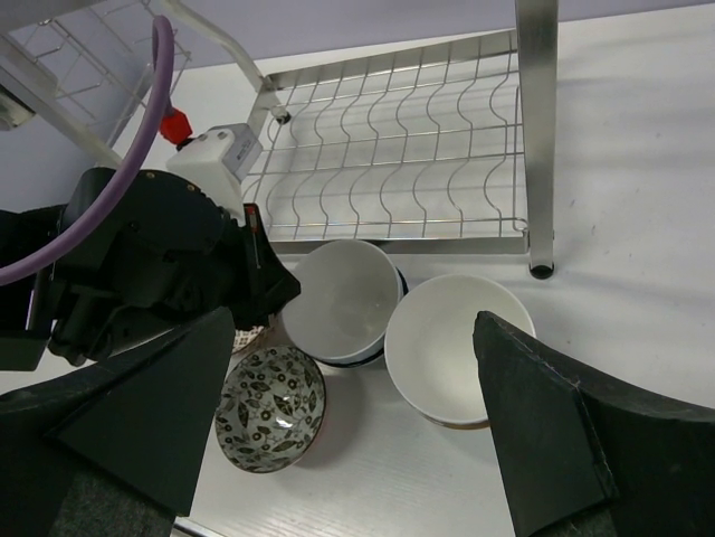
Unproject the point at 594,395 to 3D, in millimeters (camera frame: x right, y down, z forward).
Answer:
(40, 23, 75)

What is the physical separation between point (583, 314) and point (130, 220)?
0.38m

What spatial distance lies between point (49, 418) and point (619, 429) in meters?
0.08

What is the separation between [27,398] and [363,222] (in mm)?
472

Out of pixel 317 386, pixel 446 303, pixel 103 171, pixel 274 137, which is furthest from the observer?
pixel 274 137

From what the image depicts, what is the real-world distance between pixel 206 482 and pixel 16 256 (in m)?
0.32

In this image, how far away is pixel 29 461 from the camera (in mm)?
61

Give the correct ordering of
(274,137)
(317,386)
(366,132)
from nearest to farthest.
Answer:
(317,386) → (366,132) → (274,137)

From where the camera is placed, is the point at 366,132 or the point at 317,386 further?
the point at 366,132

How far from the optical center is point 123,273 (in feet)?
0.73

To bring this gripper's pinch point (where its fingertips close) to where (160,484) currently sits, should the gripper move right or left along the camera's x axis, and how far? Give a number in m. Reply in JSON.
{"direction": "left", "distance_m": 0.042}

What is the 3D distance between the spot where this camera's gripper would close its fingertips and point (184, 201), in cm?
13.8

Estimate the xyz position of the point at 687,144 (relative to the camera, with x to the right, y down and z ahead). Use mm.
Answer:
(329, -123, 441)

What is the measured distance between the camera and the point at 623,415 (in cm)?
6.2

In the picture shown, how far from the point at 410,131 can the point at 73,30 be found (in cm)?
69.2

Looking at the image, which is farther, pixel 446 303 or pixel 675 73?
pixel 675 73

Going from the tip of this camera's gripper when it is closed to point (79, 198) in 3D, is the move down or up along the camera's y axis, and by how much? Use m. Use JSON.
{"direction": "up", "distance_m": 0.050}

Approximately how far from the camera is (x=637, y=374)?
0.37 metres

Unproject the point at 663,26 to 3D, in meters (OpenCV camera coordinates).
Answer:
(0.356, -0.287, 0.519)

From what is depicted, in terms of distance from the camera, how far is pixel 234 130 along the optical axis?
0.32m

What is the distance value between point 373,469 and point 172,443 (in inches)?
13.25

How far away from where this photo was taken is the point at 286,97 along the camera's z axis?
68.8cm

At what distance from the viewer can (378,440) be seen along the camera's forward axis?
1.356 ft

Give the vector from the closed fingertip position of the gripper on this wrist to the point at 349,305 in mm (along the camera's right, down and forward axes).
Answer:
(-13, 24, 312)

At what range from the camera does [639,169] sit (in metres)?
0.45

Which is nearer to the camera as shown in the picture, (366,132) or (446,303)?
(446,303)

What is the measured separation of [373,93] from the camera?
0.63m
